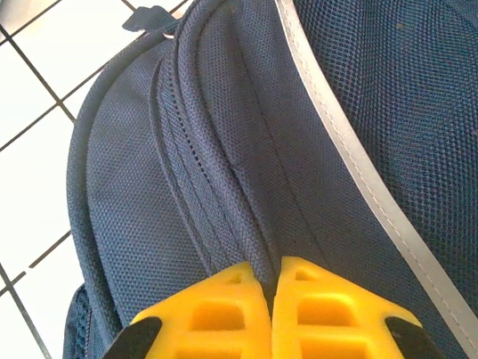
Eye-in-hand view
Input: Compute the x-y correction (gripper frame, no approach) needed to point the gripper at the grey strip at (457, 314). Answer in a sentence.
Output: The alignment correction needed for the grey strip at (457, 314) in the gripper frame is 2.3 inches right and 0.9 inches down.
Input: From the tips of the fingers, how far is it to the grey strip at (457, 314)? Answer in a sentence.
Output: The Euclidean distance from the gripper fingertips to the grey strip at (457, 314) is 2.5 inches.
